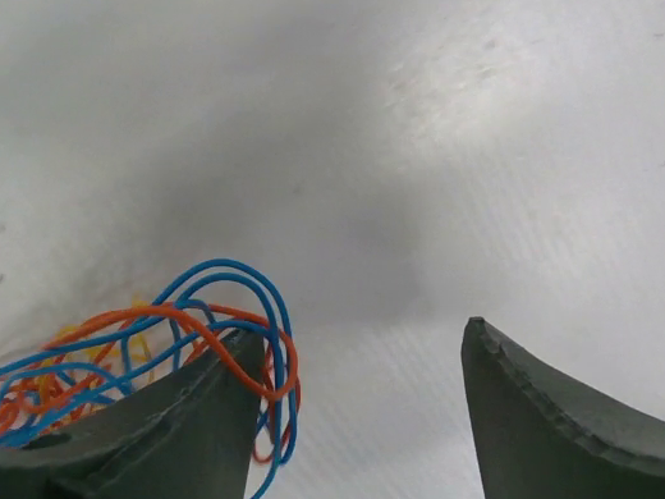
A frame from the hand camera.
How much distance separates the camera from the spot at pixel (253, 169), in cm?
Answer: 17.1 centimetres
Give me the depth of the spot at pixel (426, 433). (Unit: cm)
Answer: 19.3 centimetres
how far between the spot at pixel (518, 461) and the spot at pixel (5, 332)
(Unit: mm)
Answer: 168 millimetres
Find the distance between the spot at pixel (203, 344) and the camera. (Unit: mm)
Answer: 184 millimetres
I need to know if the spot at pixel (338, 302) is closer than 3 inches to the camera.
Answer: No
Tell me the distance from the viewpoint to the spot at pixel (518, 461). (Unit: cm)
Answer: 9.4 centimetres
